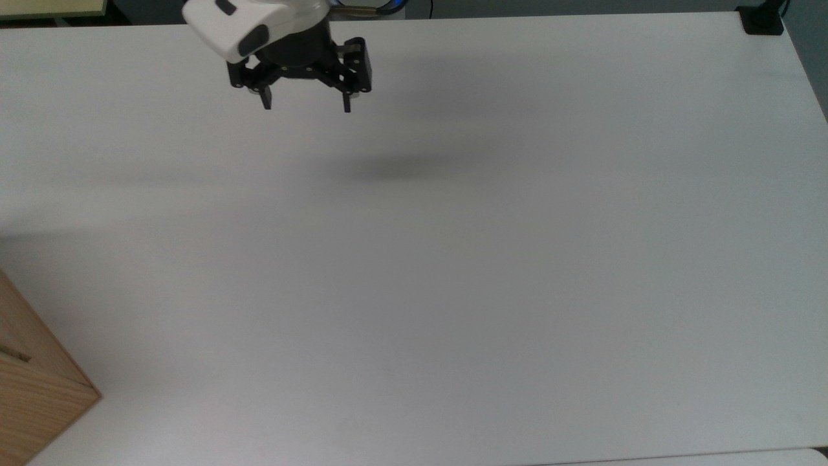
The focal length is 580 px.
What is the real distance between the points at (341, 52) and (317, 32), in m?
0.06
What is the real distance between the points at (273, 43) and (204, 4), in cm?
7.0
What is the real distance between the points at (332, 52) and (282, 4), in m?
0.12
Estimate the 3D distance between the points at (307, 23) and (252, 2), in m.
0.05
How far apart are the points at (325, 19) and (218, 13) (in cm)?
10.3
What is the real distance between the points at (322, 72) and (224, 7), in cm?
14.0
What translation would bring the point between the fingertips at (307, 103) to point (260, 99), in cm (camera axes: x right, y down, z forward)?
-5.1, 0.0, -1.7
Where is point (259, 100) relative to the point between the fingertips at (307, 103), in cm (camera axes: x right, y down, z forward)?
-5.3, 0.1, -1.7
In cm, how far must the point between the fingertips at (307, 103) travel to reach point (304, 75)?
7.0
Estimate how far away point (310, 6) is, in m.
0.49
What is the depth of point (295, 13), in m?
0.49
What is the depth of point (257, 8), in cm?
47.2
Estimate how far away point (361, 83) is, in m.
0.62
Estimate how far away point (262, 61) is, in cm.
59.4
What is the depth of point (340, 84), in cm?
62.8
